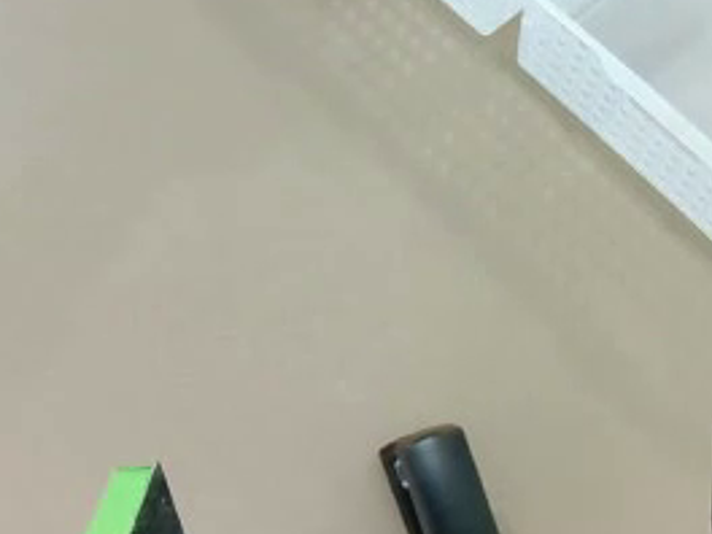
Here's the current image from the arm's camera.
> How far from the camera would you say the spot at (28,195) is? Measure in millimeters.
497 millimeters
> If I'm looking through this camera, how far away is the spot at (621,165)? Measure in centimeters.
52.5 centimeters
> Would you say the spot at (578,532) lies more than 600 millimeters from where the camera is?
no
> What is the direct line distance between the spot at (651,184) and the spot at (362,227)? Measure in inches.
6.4 inches
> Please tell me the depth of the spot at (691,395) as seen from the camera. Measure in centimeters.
47.7 centimeters
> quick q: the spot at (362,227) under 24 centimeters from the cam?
no
